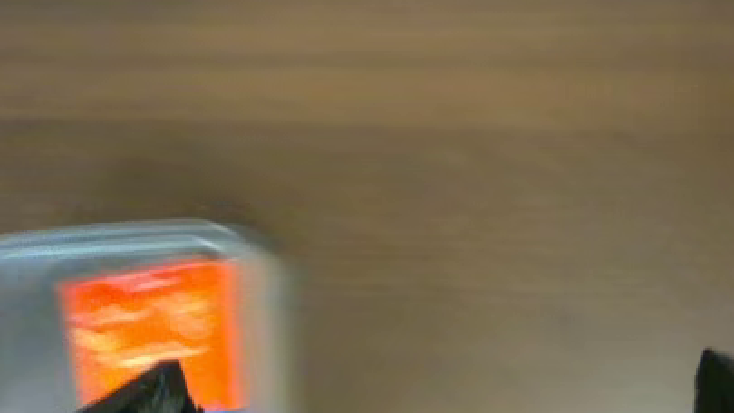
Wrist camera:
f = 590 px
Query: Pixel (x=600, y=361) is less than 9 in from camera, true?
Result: nope
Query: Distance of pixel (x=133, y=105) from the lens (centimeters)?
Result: 37.2 cm
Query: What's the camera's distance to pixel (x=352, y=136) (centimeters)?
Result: 35.1 cm
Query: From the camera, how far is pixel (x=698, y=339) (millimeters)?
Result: 319 mm
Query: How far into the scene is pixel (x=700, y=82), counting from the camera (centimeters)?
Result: 33.0 cm
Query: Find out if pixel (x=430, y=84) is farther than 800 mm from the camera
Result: nope
